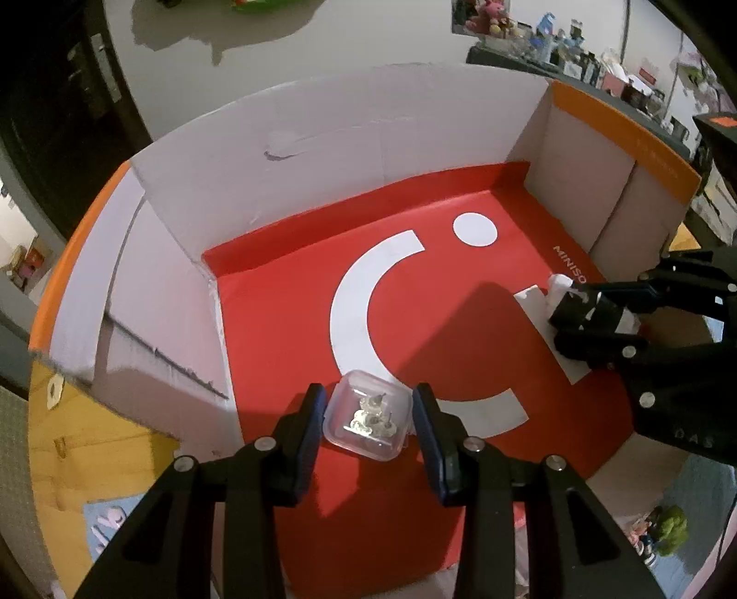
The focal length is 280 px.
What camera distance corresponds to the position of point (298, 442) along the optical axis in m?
0.076

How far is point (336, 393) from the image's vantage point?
11.4 cm

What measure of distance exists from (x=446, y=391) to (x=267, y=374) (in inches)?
3.38

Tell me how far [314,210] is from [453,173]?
0.287ft

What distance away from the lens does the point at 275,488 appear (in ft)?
0.205

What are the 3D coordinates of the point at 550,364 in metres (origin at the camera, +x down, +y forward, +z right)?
(0.023, 0.122, 0.092)

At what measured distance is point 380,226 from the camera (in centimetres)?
16.9

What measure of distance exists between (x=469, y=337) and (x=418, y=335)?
25mm

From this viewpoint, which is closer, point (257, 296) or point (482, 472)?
point (482, 472)

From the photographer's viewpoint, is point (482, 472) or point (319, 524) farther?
point (319, 524)

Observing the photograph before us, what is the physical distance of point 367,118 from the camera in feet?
0.368

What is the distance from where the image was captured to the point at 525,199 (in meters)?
0.174

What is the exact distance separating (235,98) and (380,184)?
9.2 cm

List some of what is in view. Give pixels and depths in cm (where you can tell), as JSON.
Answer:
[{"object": "small clear plastic case", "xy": [366, 418]}, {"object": "open cardboard box", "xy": [323, 138], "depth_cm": 11.5}, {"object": "wooden tabletop", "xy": [92, 461]}]

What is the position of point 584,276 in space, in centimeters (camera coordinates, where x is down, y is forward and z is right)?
(-2.7, 14.1, 13.7)

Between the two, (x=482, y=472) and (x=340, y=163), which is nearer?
(x=482, y=472)

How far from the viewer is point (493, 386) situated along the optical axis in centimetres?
12.1

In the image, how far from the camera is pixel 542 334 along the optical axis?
129mm
